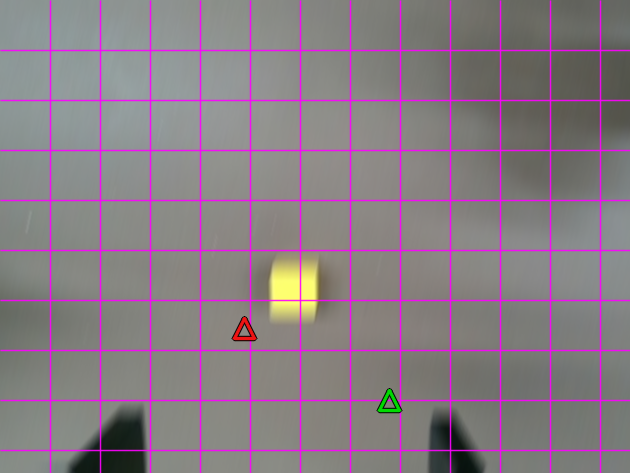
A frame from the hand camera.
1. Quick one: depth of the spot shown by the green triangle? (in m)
0.591
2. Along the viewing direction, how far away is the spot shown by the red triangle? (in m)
0.584
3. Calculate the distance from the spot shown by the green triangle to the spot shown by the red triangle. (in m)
0.198
